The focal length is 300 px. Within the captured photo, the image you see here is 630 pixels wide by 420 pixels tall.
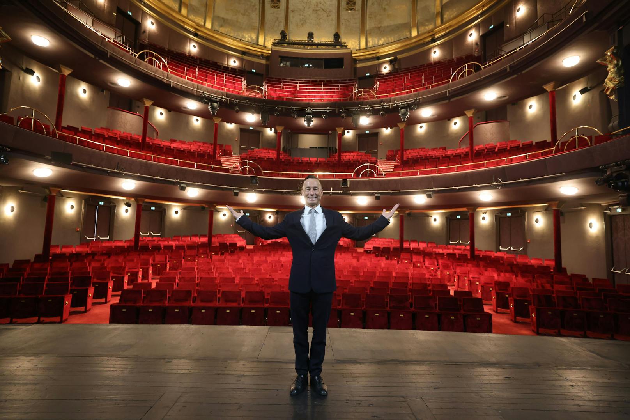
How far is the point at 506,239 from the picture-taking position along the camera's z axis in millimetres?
15078

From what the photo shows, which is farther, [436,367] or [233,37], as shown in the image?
[233,37]

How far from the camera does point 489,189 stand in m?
11.1

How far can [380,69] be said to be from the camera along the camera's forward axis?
21.7 meters

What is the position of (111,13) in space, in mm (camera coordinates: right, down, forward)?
(-10727, -10347, 15789)

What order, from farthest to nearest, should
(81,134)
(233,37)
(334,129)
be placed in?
(233,37), (334,129), (81,134)

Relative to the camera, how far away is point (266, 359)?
7.79ft

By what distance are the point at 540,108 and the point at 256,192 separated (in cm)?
1385

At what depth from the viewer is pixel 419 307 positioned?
568 cm

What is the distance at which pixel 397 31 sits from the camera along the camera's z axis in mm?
21375

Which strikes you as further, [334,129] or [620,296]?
[334,129]

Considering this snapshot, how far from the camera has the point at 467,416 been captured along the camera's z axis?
1703 millimetres

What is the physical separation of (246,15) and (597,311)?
25.1 meters

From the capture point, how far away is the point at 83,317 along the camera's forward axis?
19.9ft

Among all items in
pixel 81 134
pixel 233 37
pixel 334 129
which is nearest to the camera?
pixel 81 134

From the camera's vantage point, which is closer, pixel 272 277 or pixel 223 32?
pixel 272 277

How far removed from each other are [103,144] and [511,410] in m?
12.7

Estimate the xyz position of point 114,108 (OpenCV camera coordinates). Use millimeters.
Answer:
(-10454, -5273, 15656)

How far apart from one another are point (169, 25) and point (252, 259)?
17.4m

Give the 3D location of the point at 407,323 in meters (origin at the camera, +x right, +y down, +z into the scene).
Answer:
(1.69, 2.08, 5.49)

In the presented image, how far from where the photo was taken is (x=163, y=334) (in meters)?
2.87

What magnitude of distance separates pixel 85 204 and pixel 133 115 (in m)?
5.66

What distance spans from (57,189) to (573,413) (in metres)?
14.4
